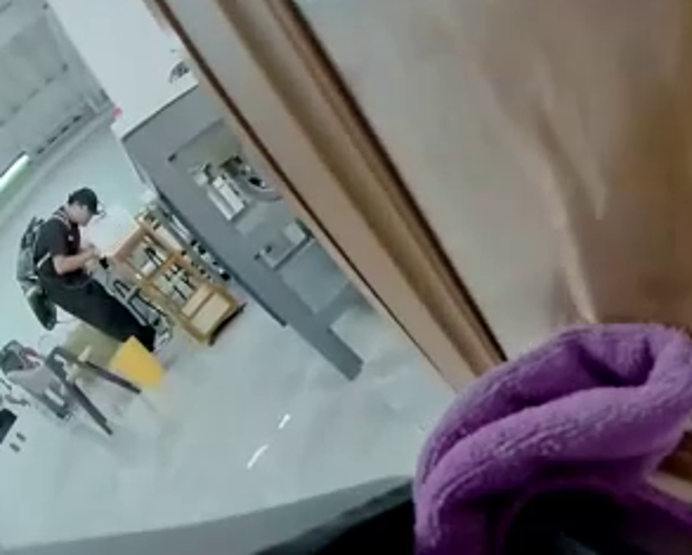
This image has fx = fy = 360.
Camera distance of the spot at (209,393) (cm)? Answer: 159 centimeters.
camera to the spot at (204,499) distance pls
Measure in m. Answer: 1.07 meters.
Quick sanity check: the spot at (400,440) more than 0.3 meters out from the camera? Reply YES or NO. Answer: YES.
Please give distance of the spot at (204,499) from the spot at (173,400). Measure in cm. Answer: 90 centimeters.
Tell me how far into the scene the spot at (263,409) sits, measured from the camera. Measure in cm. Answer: 119 centimeters.
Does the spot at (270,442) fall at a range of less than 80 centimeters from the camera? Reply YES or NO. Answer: NO.
